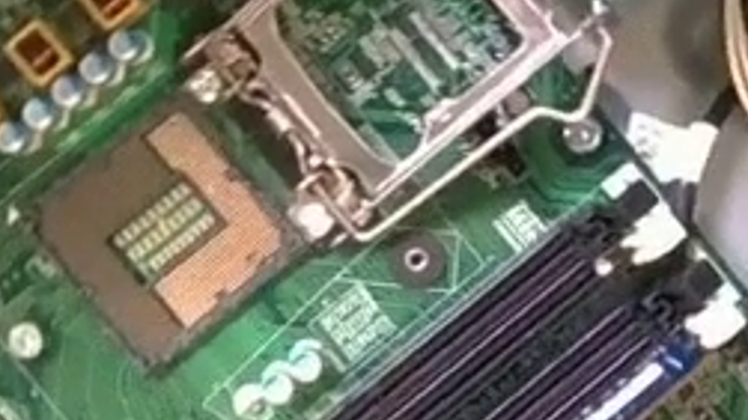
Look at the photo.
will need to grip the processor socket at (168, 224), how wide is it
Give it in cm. Around 3.9 centimeters
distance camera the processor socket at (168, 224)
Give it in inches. Around 9.5 inches
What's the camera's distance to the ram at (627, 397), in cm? Around 22.6 centimeters
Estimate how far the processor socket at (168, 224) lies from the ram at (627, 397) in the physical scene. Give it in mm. Around 98 millimeters
